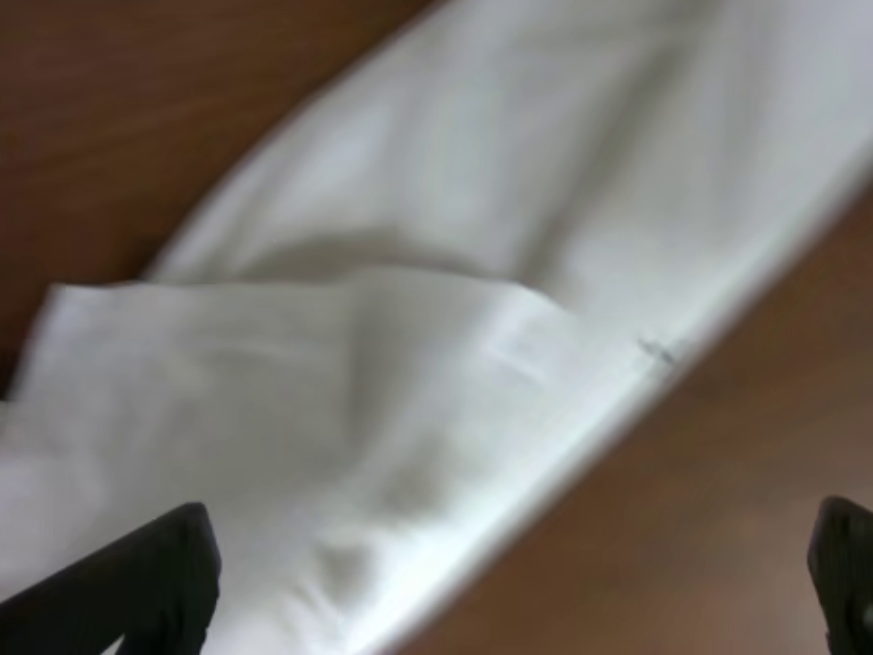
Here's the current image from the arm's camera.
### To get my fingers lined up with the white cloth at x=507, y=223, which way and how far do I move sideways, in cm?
0.3 centimeters to the left

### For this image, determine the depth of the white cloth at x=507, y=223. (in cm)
19.4 centimeters

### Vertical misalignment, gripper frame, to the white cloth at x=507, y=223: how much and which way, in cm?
1.4 centimeters up

